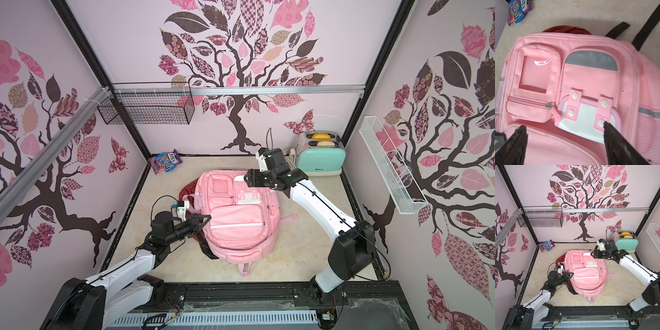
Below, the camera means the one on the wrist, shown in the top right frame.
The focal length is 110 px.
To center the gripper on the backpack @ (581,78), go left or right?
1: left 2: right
2
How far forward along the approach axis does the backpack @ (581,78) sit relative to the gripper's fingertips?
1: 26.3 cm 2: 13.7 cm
2
